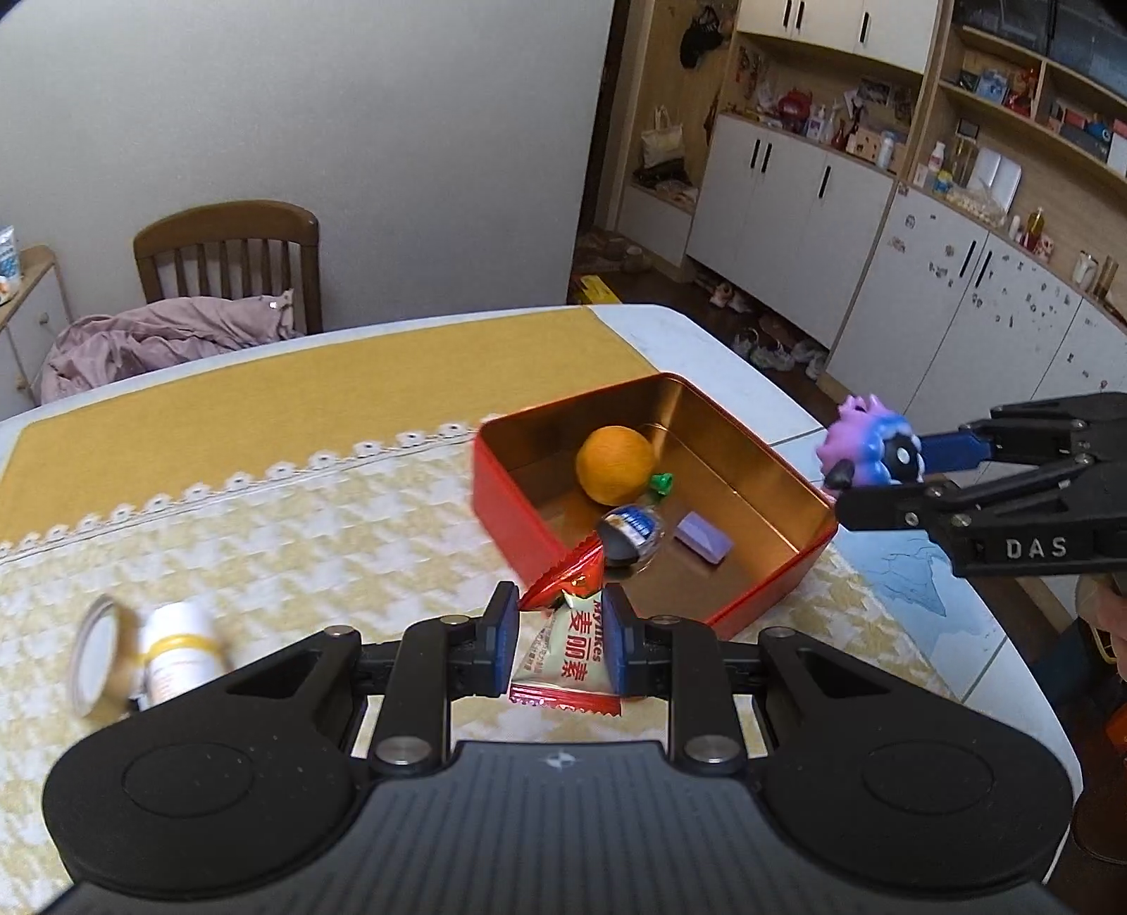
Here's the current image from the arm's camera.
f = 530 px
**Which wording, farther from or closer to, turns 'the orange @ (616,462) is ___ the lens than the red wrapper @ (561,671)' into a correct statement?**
Farther from.

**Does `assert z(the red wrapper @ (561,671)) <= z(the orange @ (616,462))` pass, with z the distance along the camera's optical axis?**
Yes.

